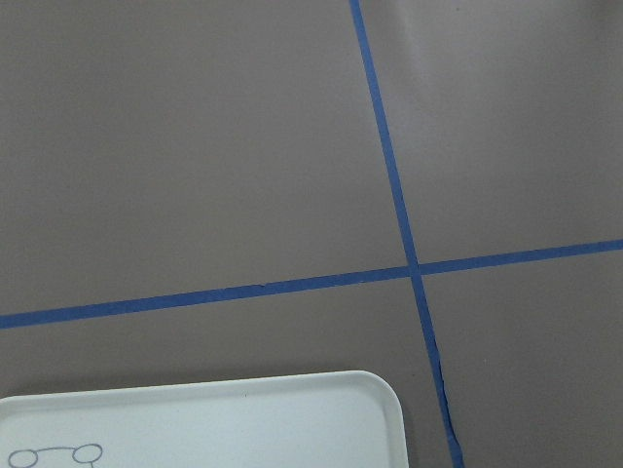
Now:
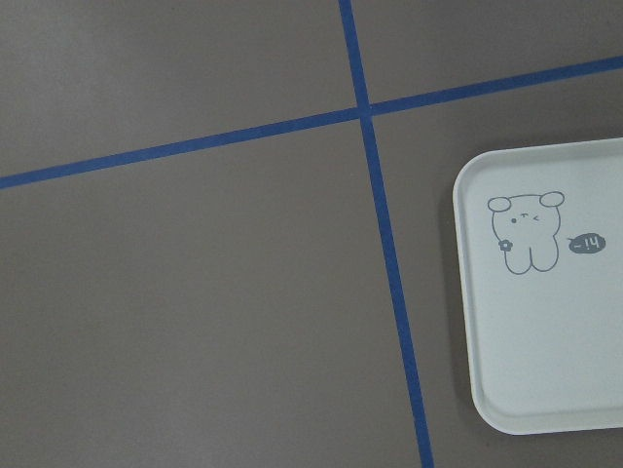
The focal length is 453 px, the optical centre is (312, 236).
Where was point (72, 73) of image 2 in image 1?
out of view
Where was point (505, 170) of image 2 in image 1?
[38, 416]
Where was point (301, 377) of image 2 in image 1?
out of view
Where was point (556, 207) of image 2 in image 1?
[91, 463]
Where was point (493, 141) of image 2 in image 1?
[32, 381]
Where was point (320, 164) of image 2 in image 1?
out of view
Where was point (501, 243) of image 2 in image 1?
out of view
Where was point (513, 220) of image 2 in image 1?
out of view
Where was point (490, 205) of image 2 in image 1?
[11, 460]
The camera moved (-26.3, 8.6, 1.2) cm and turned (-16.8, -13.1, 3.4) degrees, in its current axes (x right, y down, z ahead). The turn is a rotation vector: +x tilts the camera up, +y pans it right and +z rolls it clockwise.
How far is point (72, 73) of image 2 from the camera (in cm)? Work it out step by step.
Same point in image 1: out of view, so can't triangulate
Estimated depth: about 39.1 cm
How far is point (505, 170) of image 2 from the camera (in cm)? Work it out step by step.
Same point in image 1: (38, 416)
Lens distortion: small
Without the rotation = (38, 416) rotated by (16.8, 13.1, -3.4) degrees = (183, 275)
Shift in x = 183 - 505 = -322 px
Pixels from centre = 183 - 312 = -129 px
Depth = (focal length * move right - pixels from centre * move ahead) / shift = (453 * (-26.3) - (-129) * 1.2) / (-322) = (-11913.9 - (-154.8)) / (-322) = -11759.1 / (-322) = 36.5 cm
